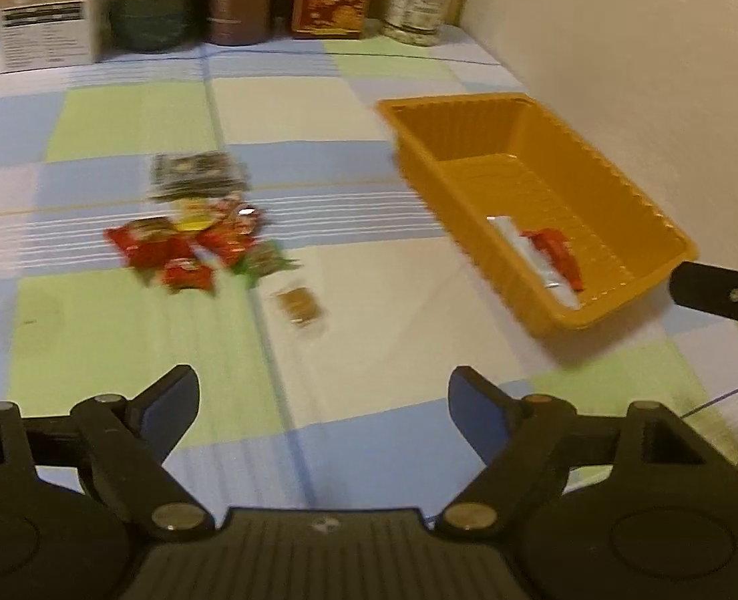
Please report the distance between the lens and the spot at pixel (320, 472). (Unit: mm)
Approx. 279 millimeters.
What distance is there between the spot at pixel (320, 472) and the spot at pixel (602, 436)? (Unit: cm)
Approx. 21.5 centimeters.
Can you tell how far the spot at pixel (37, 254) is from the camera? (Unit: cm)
Approx. 32.5 centimeters.
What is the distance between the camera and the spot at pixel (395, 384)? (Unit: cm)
Approx. 32.6 centimeters.
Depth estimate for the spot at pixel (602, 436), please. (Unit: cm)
Approx. 9.1 centimeters.
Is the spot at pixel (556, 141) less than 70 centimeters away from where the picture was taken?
Yes.
